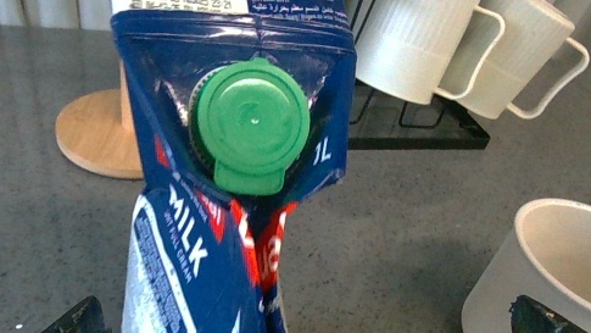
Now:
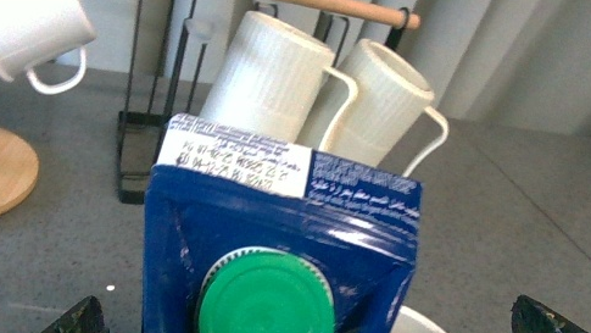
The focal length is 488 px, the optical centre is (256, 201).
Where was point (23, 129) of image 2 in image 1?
hidden
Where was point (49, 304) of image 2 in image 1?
hidden
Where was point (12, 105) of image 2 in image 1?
hidden
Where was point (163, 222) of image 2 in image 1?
moved
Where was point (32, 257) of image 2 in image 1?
hidden
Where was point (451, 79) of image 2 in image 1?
hidden
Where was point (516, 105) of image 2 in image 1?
out of view
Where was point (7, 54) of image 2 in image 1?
hidden
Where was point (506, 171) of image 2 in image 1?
out of view
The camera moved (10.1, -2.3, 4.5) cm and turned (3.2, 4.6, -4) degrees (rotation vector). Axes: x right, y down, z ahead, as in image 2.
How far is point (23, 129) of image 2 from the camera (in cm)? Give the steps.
Match in image 1: hidden, so can't triangulate
Depth by eye ≈ 44.7 cm
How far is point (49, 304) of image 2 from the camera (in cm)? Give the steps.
Match in image 1: hidden, so can't triangulate
Depth by eye ≈ 30.6 cm
